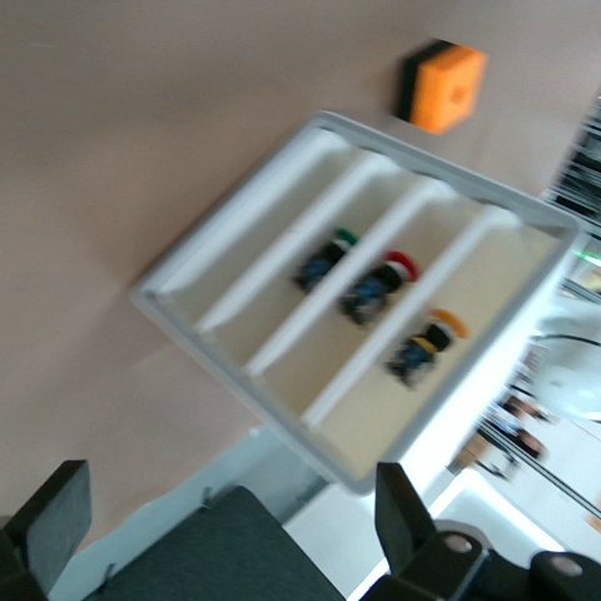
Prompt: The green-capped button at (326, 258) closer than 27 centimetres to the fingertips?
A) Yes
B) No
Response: B)

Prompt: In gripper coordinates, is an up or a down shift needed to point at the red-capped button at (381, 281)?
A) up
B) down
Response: A)

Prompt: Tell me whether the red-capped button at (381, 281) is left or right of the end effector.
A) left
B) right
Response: B)

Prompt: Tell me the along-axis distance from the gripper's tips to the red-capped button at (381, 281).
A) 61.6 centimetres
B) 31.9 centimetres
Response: B)

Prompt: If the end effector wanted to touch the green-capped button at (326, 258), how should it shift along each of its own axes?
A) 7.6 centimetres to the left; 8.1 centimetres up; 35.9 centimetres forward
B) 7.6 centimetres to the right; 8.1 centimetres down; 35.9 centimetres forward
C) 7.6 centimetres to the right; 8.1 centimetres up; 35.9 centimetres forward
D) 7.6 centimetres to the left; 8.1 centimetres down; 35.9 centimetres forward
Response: C)

